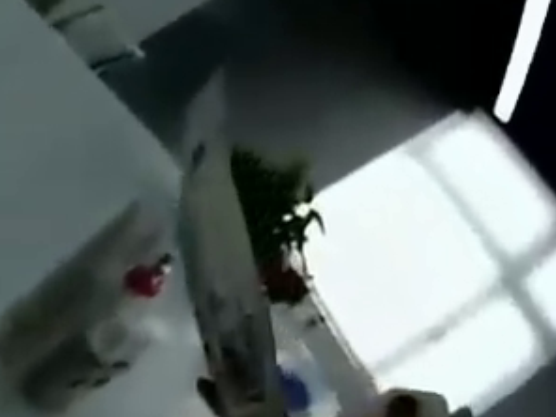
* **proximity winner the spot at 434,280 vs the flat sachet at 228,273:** flat sachet at 228,273
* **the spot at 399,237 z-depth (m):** 2.5
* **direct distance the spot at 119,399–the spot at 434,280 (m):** 2.3
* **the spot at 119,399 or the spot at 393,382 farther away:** spot at 393,382
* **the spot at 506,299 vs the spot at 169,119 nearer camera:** spot at 506,299
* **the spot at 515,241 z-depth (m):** 2.3
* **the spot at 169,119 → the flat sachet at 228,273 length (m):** 3.1
